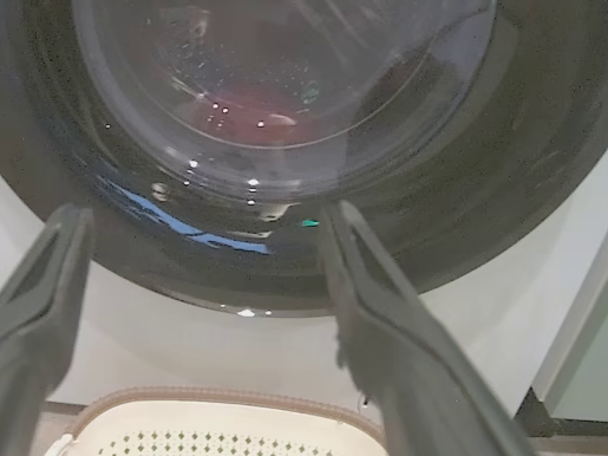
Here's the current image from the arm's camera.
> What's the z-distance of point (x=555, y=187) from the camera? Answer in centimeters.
44.6 centimeters
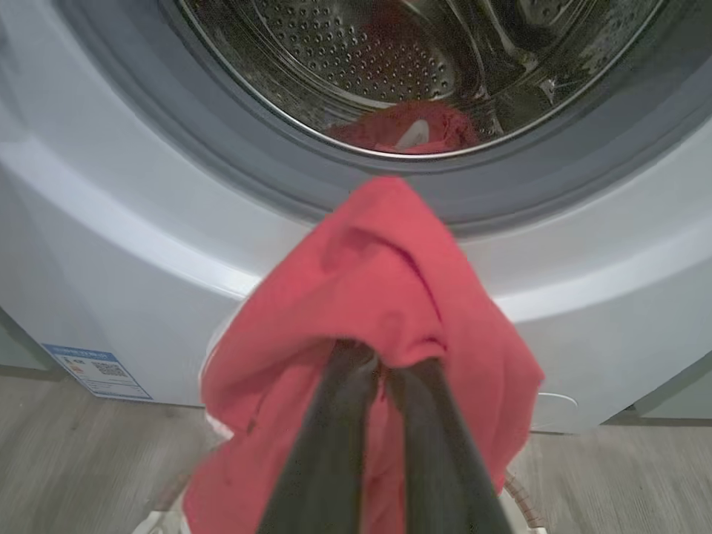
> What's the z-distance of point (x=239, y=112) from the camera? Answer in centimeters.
22.1 centimeters
